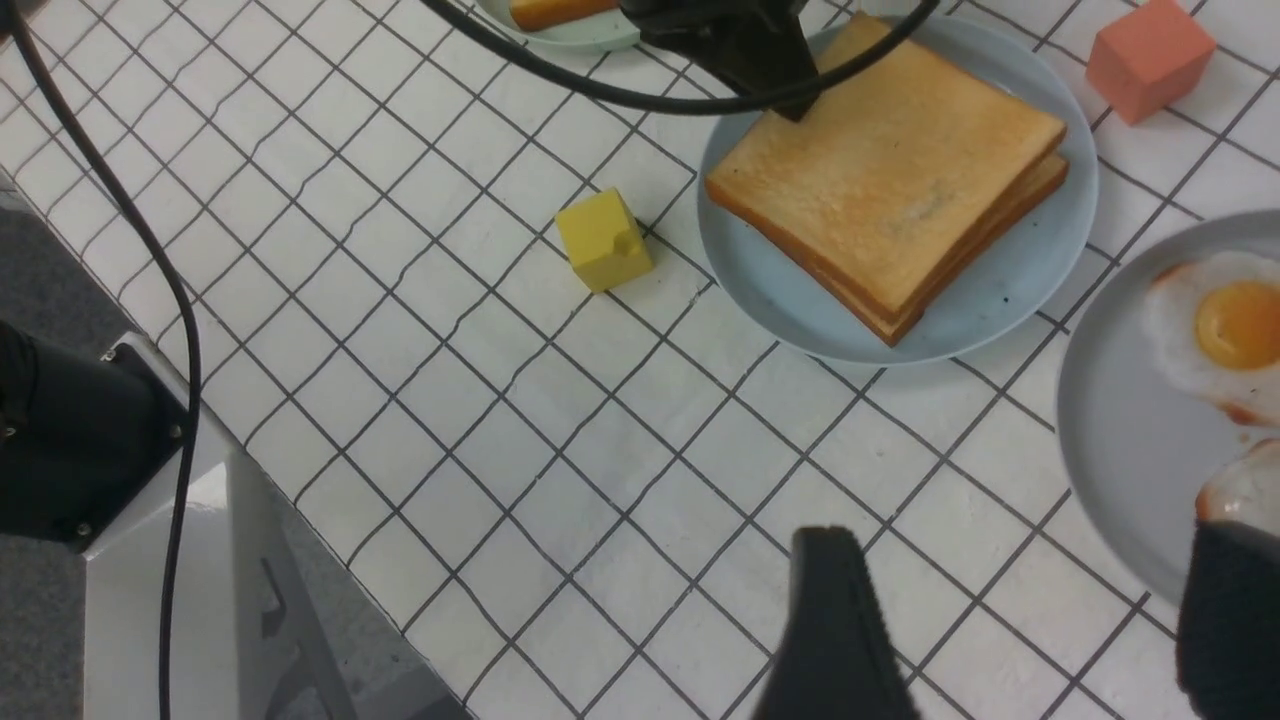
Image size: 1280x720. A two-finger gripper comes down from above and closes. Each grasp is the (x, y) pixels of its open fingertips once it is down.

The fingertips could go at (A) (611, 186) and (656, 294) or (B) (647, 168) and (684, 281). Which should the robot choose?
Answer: A

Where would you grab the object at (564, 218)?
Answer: [[562, 271], [659, 227]]

